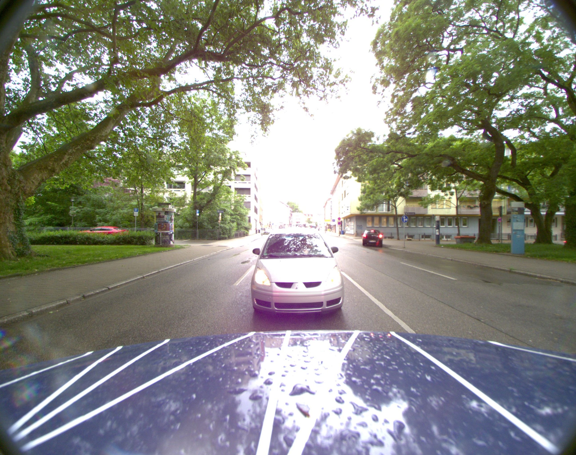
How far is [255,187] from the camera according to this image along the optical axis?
52.7 metres

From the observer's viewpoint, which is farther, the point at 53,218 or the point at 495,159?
the point at 53,218

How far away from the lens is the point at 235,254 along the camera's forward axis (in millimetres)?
12947

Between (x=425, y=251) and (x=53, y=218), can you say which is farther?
(x=53, y=218)

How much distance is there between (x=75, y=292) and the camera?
5323 millimetres

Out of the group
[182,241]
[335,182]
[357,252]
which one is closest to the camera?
[357,252]

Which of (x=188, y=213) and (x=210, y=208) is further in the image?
(x=188, y=213)

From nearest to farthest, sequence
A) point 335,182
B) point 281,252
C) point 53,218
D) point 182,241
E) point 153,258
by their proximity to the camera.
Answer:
point 281,252 → point 153,258 → point 182,241 → point 53,218 → point 335,182

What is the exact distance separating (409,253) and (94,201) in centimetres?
3487

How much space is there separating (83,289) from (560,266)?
55.5ft

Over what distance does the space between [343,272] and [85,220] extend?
3179cm

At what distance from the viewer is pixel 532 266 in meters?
8.49

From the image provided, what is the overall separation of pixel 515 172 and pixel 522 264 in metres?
10.7

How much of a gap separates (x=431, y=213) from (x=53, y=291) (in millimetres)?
41650

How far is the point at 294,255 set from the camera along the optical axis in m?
6.08

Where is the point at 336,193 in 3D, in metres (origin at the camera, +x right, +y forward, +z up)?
(15.45, 65.59, 11.75)

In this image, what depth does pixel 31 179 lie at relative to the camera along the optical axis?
25.0 feet

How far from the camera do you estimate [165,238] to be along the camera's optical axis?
1398cm

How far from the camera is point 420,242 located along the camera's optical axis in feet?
77.1

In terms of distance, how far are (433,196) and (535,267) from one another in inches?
1183

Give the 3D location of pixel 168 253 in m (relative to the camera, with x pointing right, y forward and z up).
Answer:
(-7.66, 12.86, -1.48)

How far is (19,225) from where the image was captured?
726 cm

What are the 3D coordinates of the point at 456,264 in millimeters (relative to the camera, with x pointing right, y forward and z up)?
(7980, 9648, -1660)
